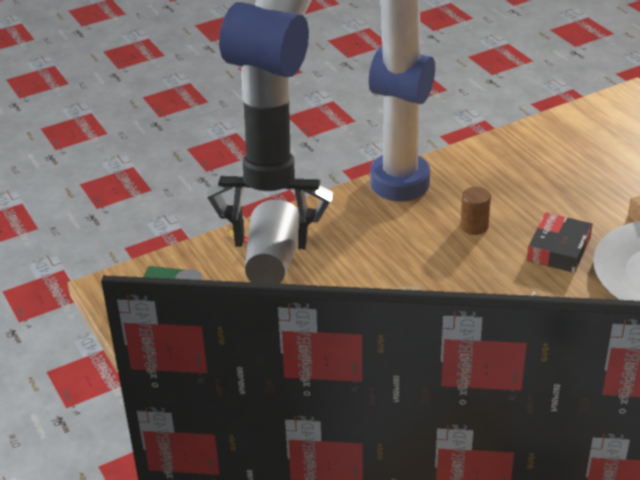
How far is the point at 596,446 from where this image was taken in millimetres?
1107

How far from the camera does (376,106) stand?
325.4 cm

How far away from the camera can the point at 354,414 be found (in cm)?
111.3

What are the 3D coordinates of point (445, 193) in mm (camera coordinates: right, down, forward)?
(191, -71, 1821)

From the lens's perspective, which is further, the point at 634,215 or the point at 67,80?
the point at 67,80

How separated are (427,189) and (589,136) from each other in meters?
0.31

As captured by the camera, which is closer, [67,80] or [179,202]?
[179,202]

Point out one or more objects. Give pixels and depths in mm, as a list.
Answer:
- cylinder (475, 210): 1711 mm
- cup (271, 241): 1408 mm

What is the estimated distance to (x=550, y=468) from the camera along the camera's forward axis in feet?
3.71

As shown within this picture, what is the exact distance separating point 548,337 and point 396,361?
5.33 inches

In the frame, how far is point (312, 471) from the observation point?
3.839ft

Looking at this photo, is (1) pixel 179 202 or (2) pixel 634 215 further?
(1) pixel 179 202

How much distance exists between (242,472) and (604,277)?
0.68 m

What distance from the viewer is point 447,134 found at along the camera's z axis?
3.14 m

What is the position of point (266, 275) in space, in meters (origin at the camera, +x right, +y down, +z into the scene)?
(-0.063, 0.042, 1.403)

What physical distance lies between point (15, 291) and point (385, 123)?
1.26 metres

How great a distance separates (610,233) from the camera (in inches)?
67.32

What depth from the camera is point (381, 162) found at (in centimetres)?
182.8
